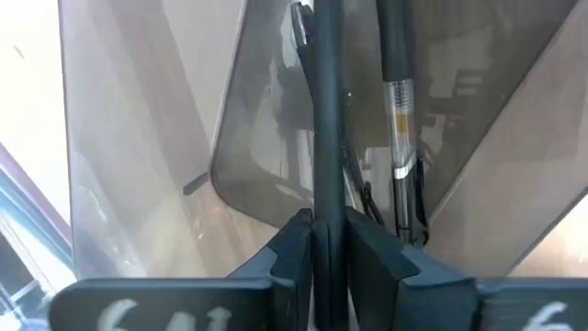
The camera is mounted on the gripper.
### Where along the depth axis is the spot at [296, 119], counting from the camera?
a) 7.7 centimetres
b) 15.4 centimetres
b) 15.4 centimetres

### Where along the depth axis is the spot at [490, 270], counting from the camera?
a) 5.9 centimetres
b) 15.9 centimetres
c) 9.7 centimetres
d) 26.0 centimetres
b) 15.9 centimetres

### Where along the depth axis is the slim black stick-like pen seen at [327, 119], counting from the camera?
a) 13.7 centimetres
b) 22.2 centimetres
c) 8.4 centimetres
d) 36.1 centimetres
c) 8.4 centimetres

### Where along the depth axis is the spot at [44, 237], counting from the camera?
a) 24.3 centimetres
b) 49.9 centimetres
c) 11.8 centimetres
a) 24.3 centimetres

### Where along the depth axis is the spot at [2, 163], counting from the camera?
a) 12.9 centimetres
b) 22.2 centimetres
b) 22.2 centimetres

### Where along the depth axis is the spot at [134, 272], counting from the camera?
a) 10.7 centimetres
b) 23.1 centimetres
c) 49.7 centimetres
b) 23.1 centimetres

